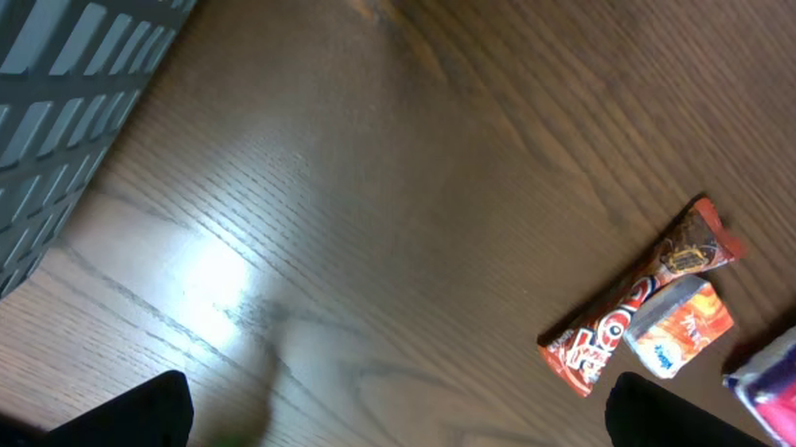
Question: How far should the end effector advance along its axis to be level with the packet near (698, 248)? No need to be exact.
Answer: 216 millimeters

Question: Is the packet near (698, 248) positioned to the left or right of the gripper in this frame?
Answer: right

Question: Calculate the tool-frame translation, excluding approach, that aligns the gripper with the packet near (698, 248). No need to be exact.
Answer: right: 223 millimeters, then down: 72 millimeters

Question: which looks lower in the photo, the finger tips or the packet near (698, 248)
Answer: the finger tips

